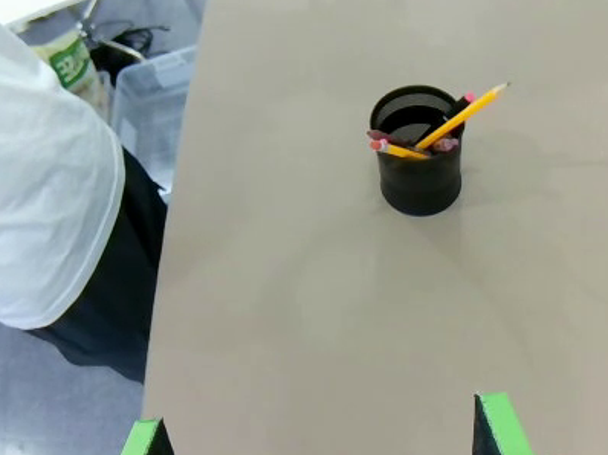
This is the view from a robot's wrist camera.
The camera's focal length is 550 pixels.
Is point 93,301 nearer the camera than point 275,298, or is it the reverse?
a. point 93,301
b. point 275,298
b.
what depth is point 339,257 at
a. 0.808 m
b. 0.535 m
c. 1.219 m
b.
Tell me which of point 445,8 and point 414,180 is more distant from the lens.
a. point 445,8
b. point 414,180
a.
Tell me the distance from the viewpoint to point 205,321.
a. 0.535 m
b. 0.799 m
a.
Work out how far point 158,144 is from the camera's viewpoint.
a. 1.885 m
b. 0.970 m
a.
I'd like to know the distance between point 414,180 and point 445,8.
a. 0.145 m
b. 0.307 m
c. 0.032 m
d. 0.068 m
b.
